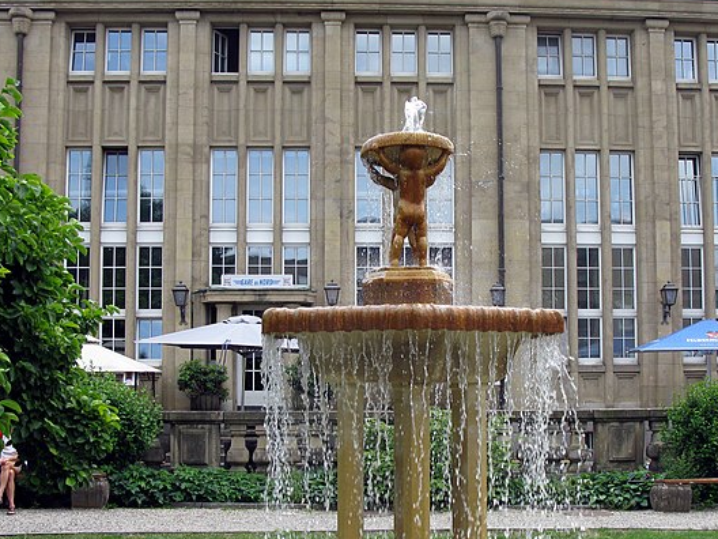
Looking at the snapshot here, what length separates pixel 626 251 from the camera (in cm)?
2856

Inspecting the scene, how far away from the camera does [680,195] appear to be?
28.8 m

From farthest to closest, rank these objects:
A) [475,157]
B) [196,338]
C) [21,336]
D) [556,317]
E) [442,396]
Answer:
[475,157]
[196,338]
[21,336]
[442,396]
[556,317]

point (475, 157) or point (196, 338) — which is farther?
point (475, 157)

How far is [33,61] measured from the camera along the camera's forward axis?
28233 mm

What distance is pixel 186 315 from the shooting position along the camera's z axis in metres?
27.3

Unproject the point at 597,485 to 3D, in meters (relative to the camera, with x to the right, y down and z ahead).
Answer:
(4.05, 3.66, 17.68)

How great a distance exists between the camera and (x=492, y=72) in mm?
28278

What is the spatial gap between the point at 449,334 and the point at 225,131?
75.6 feet

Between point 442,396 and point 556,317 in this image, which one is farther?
point 442,396

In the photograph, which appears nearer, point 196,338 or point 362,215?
point 196,338

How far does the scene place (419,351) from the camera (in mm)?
6410

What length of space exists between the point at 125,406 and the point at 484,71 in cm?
1455

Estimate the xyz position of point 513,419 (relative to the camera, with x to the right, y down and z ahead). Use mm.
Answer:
(2933, 2856, 19913)

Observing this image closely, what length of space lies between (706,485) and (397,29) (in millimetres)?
15897

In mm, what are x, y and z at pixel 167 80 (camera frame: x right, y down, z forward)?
(-5033, -4964, 28360)

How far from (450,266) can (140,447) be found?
11.8 metres

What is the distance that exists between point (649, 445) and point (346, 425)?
13617 millimetres

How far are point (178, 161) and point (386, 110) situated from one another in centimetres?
567

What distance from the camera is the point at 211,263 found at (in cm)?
2805

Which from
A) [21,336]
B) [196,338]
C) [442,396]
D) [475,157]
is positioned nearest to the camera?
[442,396]

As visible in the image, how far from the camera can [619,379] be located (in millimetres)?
27698

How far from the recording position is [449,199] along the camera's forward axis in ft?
92.1
